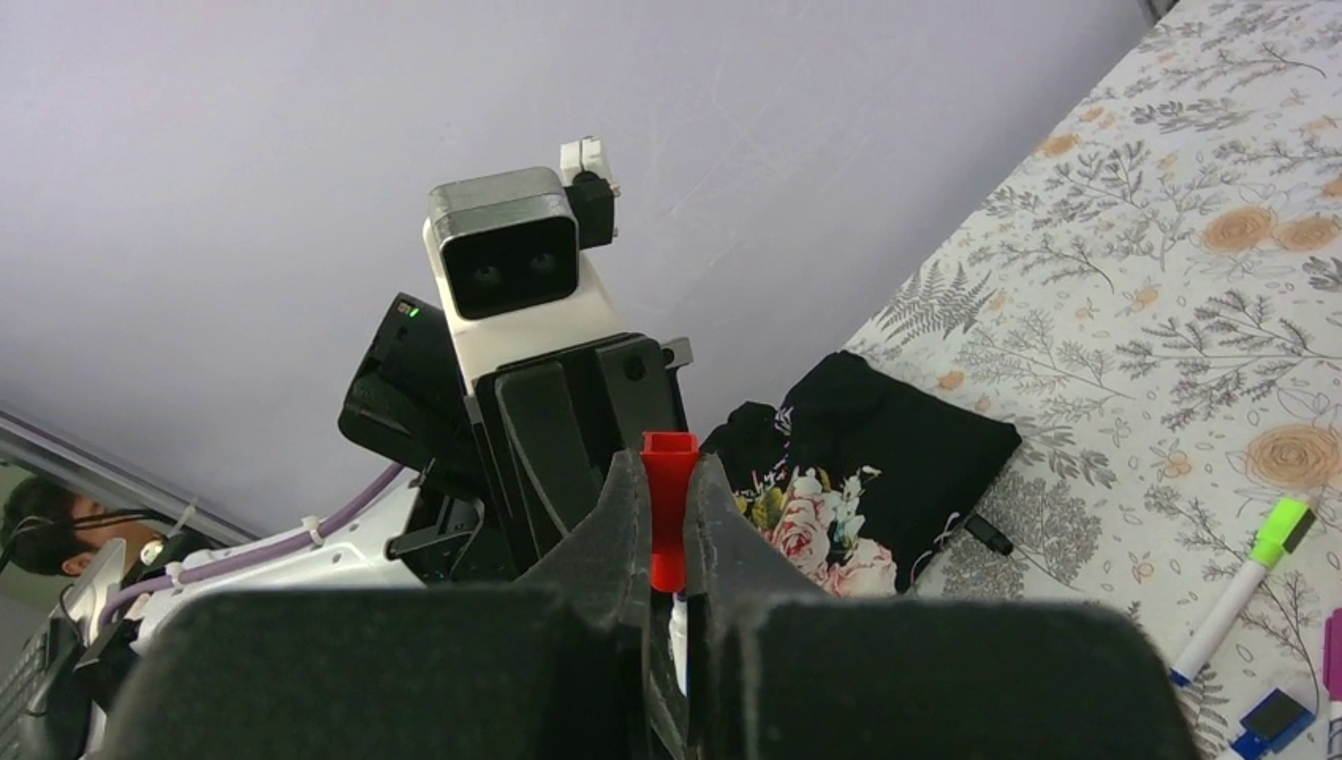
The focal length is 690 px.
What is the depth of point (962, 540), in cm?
46.7
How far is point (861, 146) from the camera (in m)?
0.684
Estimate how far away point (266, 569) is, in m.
0.369
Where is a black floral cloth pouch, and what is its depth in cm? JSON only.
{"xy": [864, 467], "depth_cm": 53.1}
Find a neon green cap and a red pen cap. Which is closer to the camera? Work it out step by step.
Neon green cap: pixel (1288, 523), depth ≈ 32.9 cm
Red pen cap: pixel (668, 447), depth ≈ 14.4 cm
Compare the depths: 14.4 < 32.9
Closer to the camera: red pen cap
